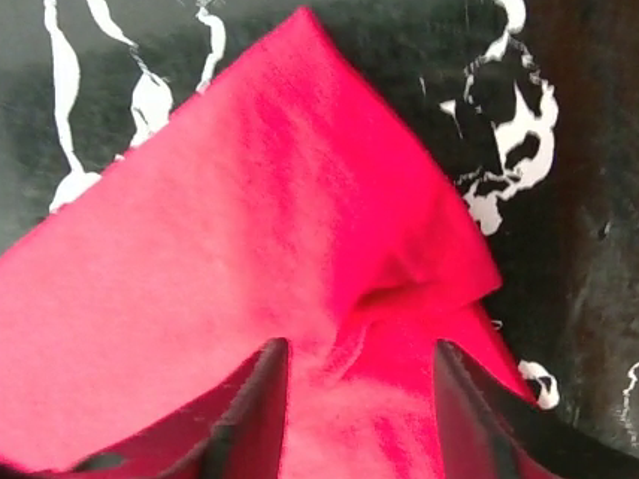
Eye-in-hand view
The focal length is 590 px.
Question: Please check if the fingers are aligned to the red cloth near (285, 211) within 0.95 centimetres.
Answer: No

Question: How far does the red cloth lie from the point of view of this shot (cm)? Roughly is fine. Number only.
Answer: 17

